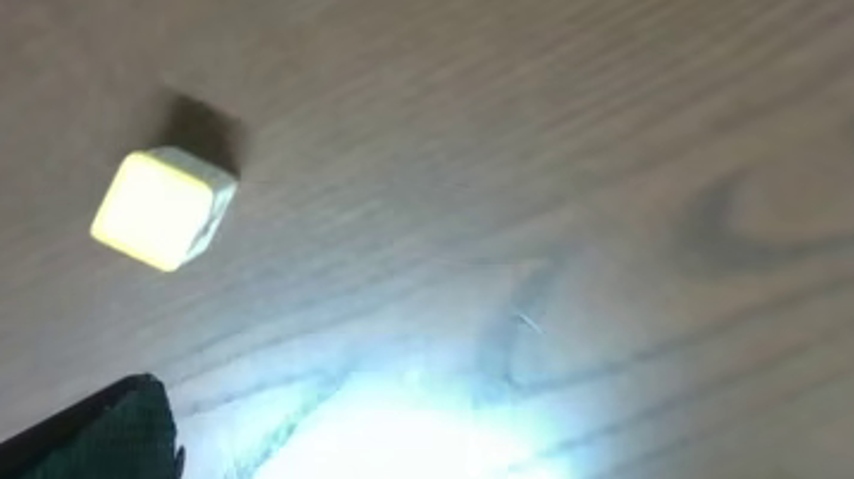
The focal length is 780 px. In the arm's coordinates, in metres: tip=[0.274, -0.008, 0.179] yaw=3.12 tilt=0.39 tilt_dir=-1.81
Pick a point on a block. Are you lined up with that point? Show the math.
Block: pixel (161, 210)
Spot straight below the gripper: (493, 217)
Offset right in the image ≈ -0.108 m
Offset up in the image ≈ 0.007 m
Image right, in the arm's axes = (cos(yaw), sin(yaw)) = (cos(3.12), sin(3.12)) = (-1.000, 0.022)
Image up, in the arm's axes = (-sin(yaw), cos(yaw)) = (-0.022, -1.000)
Move = offset right × image right + offset up × image up = -0.108 × (-1.000, 0.022) + 0.007 × (-0.022, -1.000) = (0.108, -0.009) m
Goal = tip + move = (0.274, -0.008) + (0.108, -0.009) = (0.382, -0.017) m
Distance to move = √(0.108² + (-0.009)²) = 0.108 m
Lined up (within 0.02 m)? 0.108 ≥ 0.02, so no
